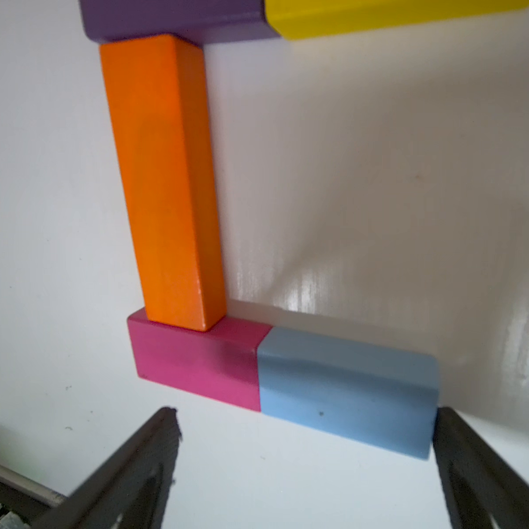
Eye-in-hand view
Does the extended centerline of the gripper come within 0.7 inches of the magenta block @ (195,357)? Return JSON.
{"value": false}
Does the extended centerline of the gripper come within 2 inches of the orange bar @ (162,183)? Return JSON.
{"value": false}
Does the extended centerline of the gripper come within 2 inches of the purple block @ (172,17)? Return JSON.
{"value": false}
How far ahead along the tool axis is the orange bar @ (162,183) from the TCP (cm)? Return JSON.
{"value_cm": 3.6}
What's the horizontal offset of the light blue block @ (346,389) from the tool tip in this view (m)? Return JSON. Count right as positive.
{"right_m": 0.015}
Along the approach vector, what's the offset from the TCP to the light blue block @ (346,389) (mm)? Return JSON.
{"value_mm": 7}
